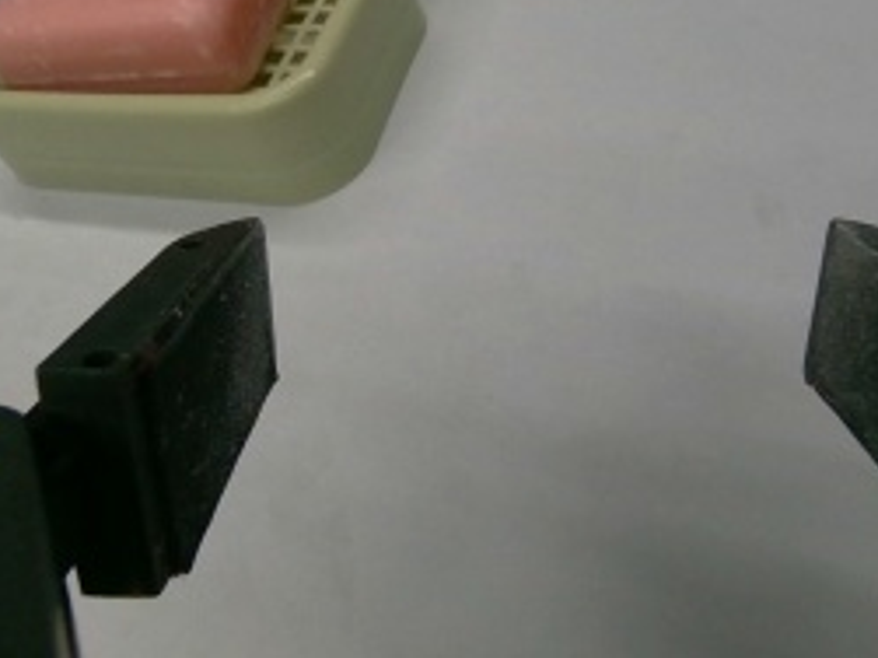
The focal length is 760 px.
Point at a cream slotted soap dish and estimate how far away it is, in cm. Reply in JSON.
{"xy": [334, 110], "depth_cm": 18.8}
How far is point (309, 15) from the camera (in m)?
0.223
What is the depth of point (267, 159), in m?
0.188
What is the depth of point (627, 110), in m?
0.196
